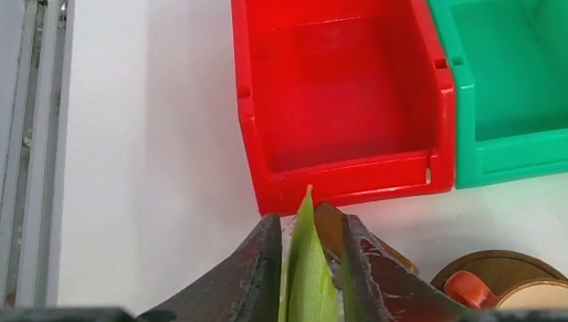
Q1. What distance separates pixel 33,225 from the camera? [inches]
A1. 14.6 in

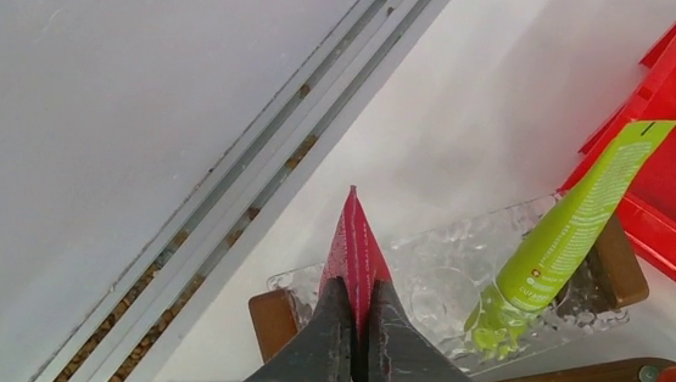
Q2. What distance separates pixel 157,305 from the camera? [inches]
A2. 13.8 in

